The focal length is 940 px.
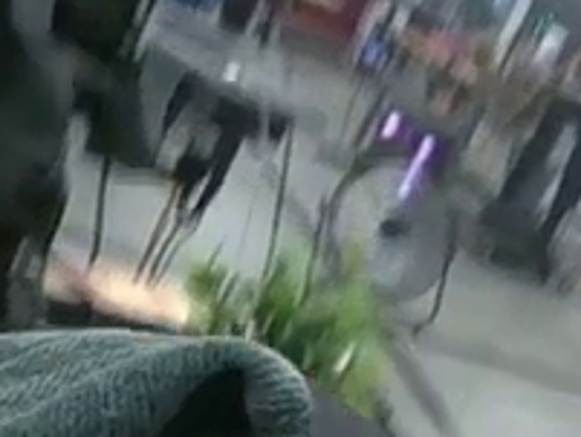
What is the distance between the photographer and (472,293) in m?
4.475

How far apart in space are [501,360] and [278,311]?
3371 mm

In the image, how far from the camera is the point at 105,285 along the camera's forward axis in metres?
0.831

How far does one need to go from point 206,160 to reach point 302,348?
0.228 meters

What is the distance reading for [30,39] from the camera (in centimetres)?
36.1

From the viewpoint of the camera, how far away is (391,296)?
376.1 cm

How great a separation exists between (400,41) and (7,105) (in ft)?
14.490

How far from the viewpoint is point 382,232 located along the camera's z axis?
3679 mm

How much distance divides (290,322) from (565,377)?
3.580 meters

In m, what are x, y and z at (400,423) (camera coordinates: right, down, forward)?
(0.333, 0.639, 2.955)

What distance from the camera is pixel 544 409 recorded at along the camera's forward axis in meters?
3.617

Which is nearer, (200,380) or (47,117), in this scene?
(200,380)

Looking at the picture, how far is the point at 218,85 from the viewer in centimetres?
43.4

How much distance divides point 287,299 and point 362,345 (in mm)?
64

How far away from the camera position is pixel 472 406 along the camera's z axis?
3313 millimetres

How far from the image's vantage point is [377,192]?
3.724 meters

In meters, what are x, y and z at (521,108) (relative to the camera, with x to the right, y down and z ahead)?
(1.120, -0.537, 4.800)

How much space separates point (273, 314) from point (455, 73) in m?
4.230

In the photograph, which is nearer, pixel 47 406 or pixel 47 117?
pixel 47 406

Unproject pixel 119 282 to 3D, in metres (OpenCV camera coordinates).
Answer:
(-0.159, 0.059, 0.856)
